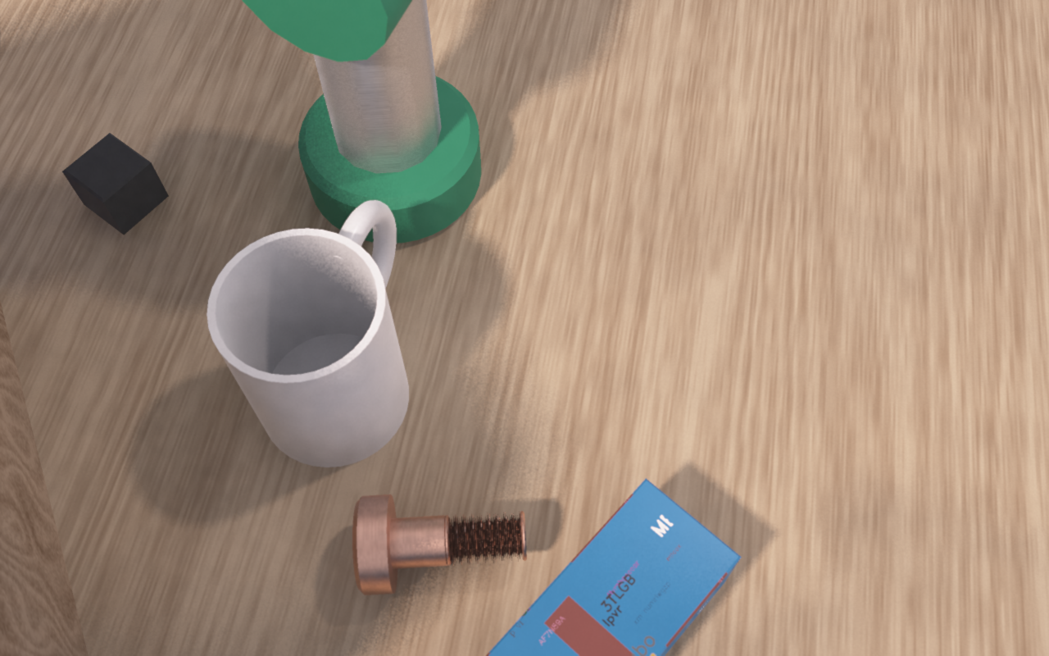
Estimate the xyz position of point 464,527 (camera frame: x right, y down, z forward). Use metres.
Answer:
(-0.023, 0.077, 0.393)

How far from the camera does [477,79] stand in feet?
1.753

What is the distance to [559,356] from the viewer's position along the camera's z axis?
45.7 centimetres

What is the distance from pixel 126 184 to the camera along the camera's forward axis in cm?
47.0

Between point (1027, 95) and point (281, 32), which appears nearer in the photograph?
point (281, 32)

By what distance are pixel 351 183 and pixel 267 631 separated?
0.641 ft

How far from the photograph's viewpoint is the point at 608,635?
1.182 feet

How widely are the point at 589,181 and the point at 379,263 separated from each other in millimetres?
120

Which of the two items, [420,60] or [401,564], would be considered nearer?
[401,564]

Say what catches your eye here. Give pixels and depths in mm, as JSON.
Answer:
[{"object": "mug", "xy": [311, 327], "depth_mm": 449}, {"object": "bolt", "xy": [423, 542], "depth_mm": 388}]

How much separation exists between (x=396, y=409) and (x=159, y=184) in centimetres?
17.0

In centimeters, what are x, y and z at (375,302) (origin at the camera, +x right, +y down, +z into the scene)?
(-6.0, -1.0, 41.0)

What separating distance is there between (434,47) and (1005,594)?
378 millimetres

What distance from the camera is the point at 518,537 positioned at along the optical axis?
15.45 inches

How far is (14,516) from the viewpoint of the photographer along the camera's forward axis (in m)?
0.377

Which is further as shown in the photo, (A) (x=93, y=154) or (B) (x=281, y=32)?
(A) (x=93, y=154)

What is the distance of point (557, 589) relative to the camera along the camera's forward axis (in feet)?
1.208

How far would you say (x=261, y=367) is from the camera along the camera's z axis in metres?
0.435
